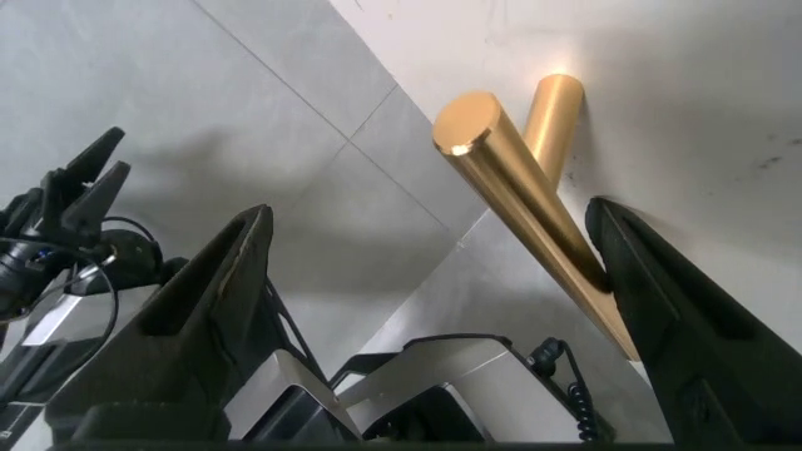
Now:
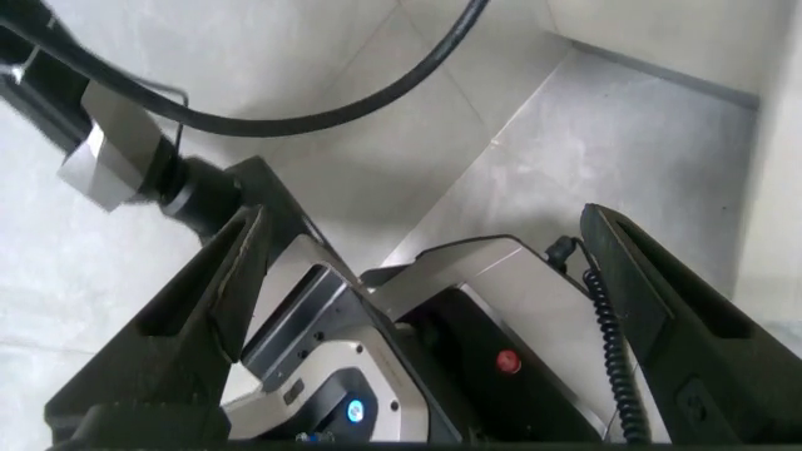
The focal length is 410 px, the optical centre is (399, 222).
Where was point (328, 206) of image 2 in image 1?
[326, 282]
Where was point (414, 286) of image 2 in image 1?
[401, 379]
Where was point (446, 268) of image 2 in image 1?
[434, 364]
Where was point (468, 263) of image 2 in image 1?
[454, 362]
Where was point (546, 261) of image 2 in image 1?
[531, 367]
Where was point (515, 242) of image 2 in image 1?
[501, 344]
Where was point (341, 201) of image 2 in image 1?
[338, 277]
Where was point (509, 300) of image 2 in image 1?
[493, 406]
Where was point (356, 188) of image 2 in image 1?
[353, 266]
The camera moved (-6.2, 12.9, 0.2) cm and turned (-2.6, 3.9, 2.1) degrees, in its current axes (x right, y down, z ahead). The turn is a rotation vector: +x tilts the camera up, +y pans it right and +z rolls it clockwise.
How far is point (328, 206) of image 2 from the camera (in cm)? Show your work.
Match in image 1: (326, 282)
Lens distortion: small
With the camera's turn undone = (326, 282) rotated by (2.6, -3.9, -2.1) degrees = (299, 267)
Shift in y = 267 - 206 = 61 px
Pixels from centre = 267 - 222 = 45 px
Depth = (focal length * move down - pixels from centre * move ahead) / shift = (410 * 12.9 - 45 * 0.2) / 61 = (5289 - 9) / 61 = 5280 / 61 = 86.6 cm
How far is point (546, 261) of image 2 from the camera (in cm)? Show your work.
Match in image 1: (531, 367)
Lens distortion: small
With the camera's turn undone = (531, 367) rotated by (2.6, -3.9, -2.1) degrees = (504, 340)
Shift in y = 340 - 261 = 79 px
Pixels from centre = 340 - 222 = 118 px
Depth = (focal length * move down - pixels from centre * move ahead) / shift = (410 * 12.9 - 118 * 0.2) / 79 = (5289 - 23.6) / 79 = 5265.4 / 79 = 66.7 cm
